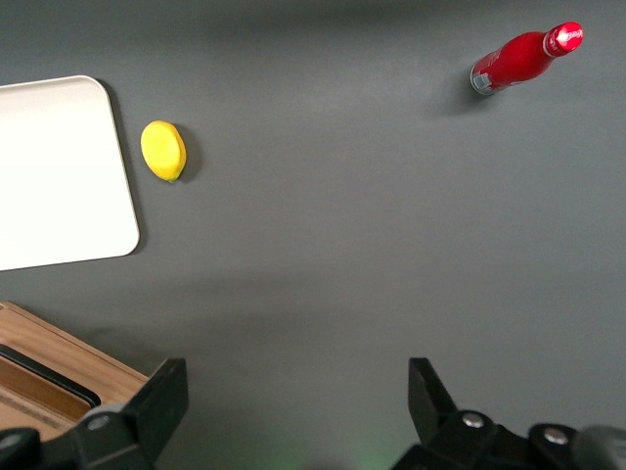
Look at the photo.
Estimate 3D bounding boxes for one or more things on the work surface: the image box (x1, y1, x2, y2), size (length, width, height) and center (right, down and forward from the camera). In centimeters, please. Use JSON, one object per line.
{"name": "red bottle", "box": [470, 22, 584, 95], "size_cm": [4.4, 4.3, 18.8], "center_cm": [24.0, -20.6, 45.5]}

